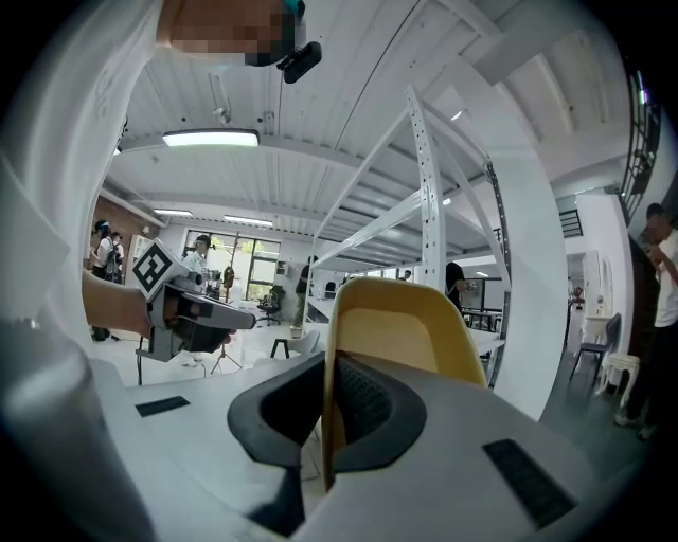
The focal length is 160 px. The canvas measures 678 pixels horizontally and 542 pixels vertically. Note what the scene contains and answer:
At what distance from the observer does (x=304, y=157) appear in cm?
172.9

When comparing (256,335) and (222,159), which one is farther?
(256,335)

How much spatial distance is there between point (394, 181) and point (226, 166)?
2.745m

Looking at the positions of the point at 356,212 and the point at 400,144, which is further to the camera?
the point at 356,212

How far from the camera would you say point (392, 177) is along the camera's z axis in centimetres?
87.5

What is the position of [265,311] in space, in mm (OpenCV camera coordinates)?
(-1964, 1101, 4051)

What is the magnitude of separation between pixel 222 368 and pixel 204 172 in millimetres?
3191

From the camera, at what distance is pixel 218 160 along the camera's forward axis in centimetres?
187.8

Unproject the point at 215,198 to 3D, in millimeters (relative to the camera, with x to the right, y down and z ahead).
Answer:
(-2769, -1649, 2924)

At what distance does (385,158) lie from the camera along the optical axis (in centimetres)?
72.7

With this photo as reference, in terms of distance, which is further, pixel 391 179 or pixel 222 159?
pixel 222 159

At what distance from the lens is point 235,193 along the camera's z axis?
2882 millimetres

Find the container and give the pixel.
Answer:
(412,324)

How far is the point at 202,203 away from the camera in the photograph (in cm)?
283.8

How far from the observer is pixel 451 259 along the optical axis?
2.796 feet

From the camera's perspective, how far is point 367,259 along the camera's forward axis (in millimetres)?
1338

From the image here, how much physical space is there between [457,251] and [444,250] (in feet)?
2.029

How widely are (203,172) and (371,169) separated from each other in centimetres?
310.8
